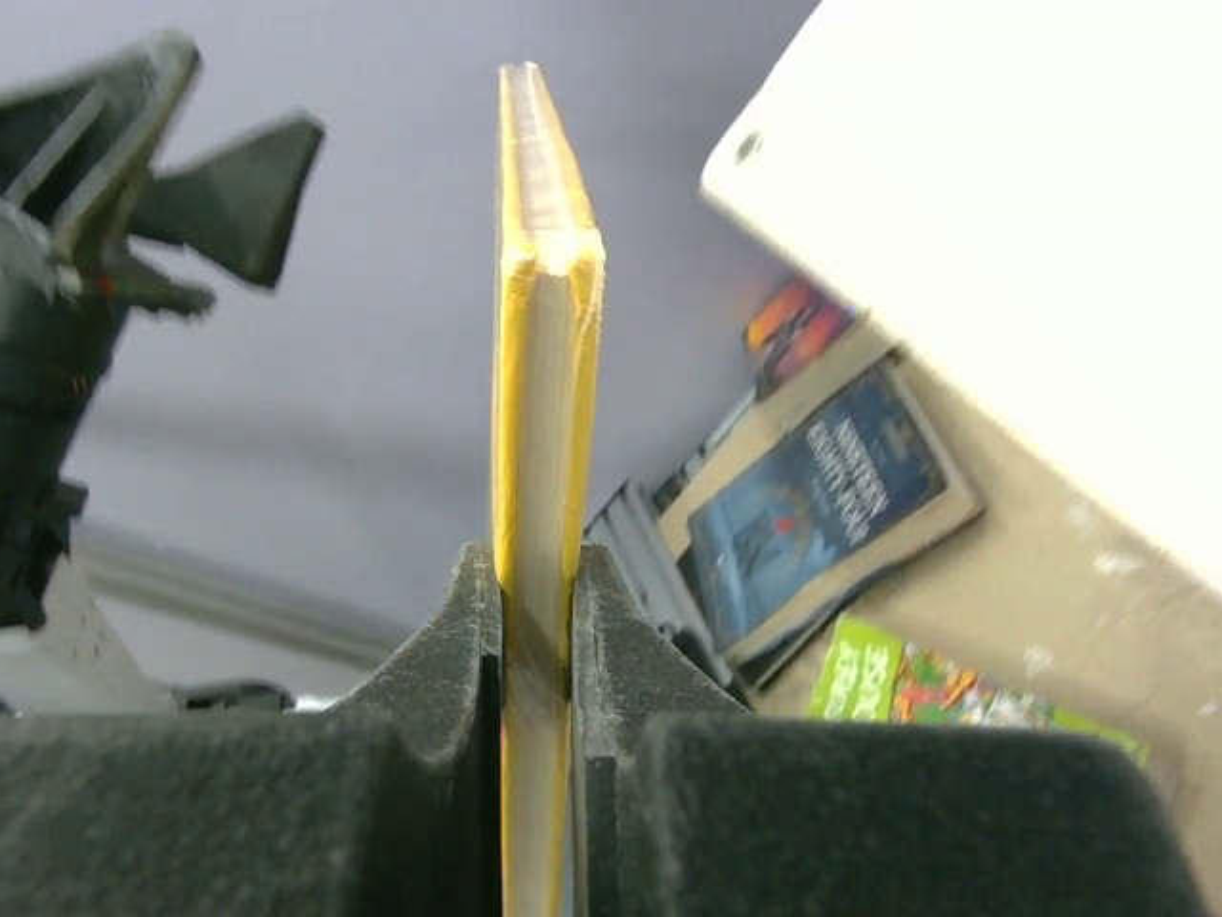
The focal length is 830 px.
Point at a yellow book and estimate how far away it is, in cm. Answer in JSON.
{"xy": [547, 325], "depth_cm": 10.1}
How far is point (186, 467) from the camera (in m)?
0.74
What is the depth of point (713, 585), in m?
0.66
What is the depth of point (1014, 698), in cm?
45.2
